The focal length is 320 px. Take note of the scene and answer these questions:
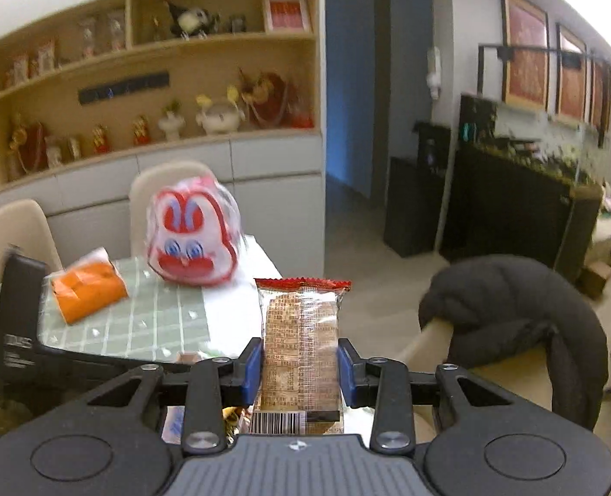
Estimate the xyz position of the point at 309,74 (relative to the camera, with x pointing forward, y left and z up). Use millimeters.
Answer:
(1395, -21, 836)

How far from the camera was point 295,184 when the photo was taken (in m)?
1.52

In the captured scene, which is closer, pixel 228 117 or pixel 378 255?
pixel 228 117

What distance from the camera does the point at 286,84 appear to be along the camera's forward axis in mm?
1544

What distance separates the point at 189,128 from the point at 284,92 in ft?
1.72

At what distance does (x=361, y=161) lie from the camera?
336.1 cm

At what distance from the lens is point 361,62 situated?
2.81m

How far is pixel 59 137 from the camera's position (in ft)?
4.09

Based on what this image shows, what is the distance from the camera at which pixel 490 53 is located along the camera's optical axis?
1.75 metres

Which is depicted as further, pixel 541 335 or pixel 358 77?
pixel 358 77

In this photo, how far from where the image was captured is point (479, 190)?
1892mm

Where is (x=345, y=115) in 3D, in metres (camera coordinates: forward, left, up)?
(3.140, -0.412, 1.381)

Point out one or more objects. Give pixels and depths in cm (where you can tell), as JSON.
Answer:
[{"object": "green checked table", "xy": [143, 323], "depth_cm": 53.4}, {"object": "black box", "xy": [17, 323]}, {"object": "clear wafer packet", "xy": [301, 345]}, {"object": "black coat", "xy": [511, 306], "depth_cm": 48.4}, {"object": "orange packet", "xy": [89, 291], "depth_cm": 53.8}]

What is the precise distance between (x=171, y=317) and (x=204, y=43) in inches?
50.84

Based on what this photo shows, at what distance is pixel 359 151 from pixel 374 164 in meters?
0.26

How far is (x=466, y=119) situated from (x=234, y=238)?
6.455 ft

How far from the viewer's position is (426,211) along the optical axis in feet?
7.40

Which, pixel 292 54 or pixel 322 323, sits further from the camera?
pixel 292 54
